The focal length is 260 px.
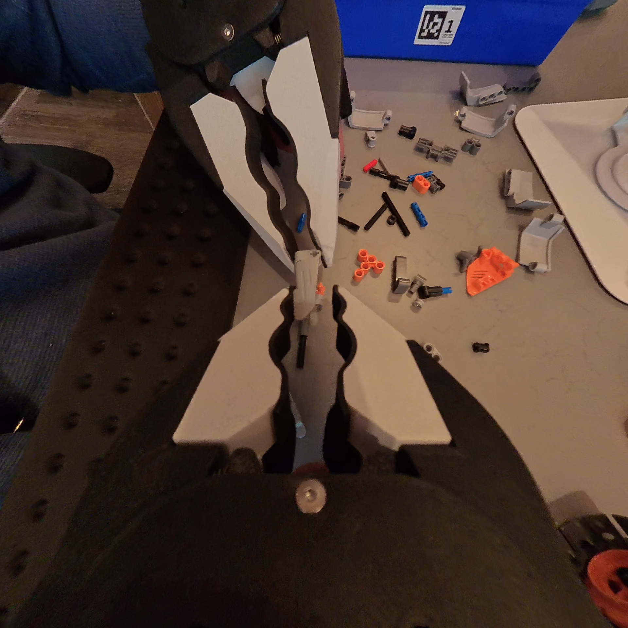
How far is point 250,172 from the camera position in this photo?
14.0cm

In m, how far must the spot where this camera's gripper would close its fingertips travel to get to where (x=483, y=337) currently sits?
0.134

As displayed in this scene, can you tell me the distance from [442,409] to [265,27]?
16.9 centimetres

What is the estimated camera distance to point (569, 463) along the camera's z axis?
0.165 m

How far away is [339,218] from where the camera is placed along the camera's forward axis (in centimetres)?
22.3

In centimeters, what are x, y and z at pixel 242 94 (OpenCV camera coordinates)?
(-3.9, -12.1, 14.5)

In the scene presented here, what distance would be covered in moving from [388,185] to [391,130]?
0.235 ft

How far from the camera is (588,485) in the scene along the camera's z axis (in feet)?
0.530

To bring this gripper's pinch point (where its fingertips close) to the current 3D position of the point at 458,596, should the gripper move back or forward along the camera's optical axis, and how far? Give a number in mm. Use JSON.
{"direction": "back", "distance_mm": 114}

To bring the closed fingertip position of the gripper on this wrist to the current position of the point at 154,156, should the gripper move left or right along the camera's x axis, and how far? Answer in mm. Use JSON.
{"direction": "left", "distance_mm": 133}

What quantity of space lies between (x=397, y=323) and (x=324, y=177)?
0.113m

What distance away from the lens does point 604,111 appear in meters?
0.271

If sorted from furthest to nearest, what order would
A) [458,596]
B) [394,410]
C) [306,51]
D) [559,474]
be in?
[559,474] > [306,51] > [394,410] > [458,596]

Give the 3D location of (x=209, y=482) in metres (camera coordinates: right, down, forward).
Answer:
(-0.020, 0.033, 0.051)

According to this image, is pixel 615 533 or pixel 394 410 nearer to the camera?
pixel 394 410

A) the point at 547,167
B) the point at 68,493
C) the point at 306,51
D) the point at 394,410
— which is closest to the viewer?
the point at 394,410

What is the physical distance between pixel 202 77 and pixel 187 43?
0.013m

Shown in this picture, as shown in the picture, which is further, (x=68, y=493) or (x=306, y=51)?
(x=68, y=493)

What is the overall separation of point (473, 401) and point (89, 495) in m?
0.092

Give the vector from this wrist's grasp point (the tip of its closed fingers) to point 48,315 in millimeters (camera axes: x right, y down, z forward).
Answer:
(-183, 16, 28)

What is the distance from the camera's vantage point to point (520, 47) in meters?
0.283

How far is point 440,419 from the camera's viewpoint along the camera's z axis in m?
0.068

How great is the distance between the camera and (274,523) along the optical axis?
4.6cm

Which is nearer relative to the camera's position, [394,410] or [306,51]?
[394,410]

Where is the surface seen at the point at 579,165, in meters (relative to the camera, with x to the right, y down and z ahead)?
(0.248, -0.138, 0.246)

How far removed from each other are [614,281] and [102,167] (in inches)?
26.22

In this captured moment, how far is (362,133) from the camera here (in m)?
0.261
